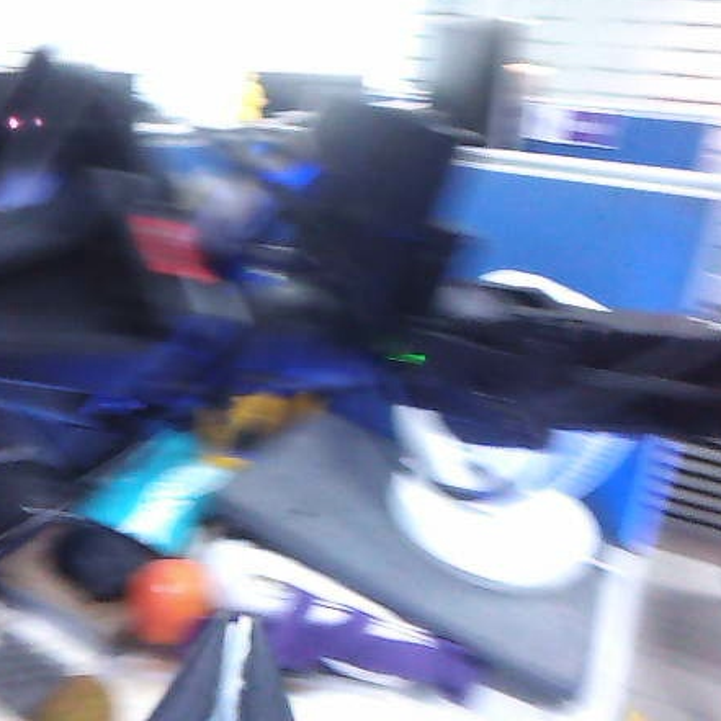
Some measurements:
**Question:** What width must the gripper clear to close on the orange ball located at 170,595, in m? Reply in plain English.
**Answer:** Edge to edge, the orange ball located at 170,595 spans 0.082 metres.

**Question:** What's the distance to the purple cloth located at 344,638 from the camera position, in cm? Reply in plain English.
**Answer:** In camera coordinates, the purple cloth located at 344,638 has a depth of 68.0 centimetres.

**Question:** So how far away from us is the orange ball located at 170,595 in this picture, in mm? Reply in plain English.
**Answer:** The depth of the orange ball located at 170,595 is 696 millimetres.

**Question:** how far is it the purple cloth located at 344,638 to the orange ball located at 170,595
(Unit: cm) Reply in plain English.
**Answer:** Between the purple cloth located at 344,638 and the orange ball located at 170,595, the distance is 16.5 centimetres.

